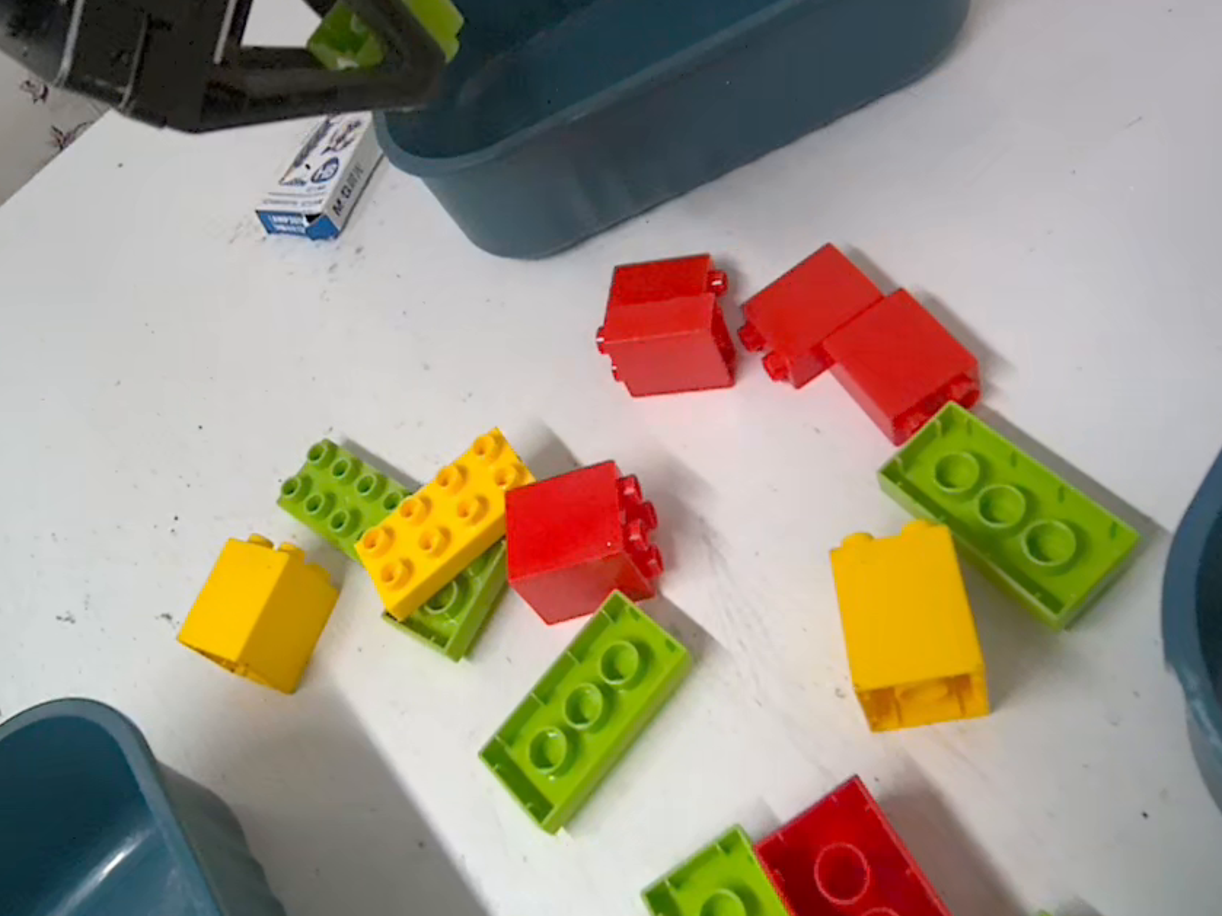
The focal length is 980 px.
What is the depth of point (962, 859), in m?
0.25
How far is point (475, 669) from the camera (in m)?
0.33
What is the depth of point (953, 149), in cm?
36.1
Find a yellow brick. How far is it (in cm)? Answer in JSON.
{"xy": [421, 548], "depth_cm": 32.9}
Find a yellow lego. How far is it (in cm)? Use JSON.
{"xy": [896, 578], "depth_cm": 25.6}
